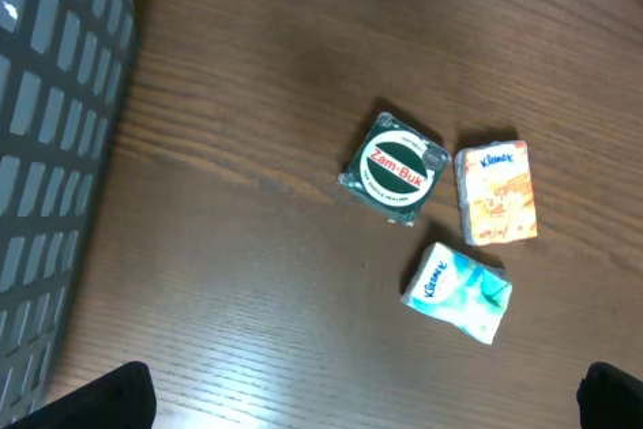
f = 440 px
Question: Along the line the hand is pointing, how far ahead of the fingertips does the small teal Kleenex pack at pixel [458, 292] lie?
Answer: Roughly 200 millimetres.

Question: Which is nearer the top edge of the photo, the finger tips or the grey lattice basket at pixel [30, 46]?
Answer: The grey lattice basket at pixel [30, 46].

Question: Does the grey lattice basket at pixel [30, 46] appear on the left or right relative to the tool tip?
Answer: Left.

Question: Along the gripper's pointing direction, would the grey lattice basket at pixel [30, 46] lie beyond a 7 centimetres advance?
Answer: Yes.

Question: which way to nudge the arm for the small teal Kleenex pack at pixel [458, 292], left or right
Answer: Right.

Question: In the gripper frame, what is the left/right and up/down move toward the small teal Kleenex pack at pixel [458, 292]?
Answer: Right 70 millimetres, down 108 millimetres.

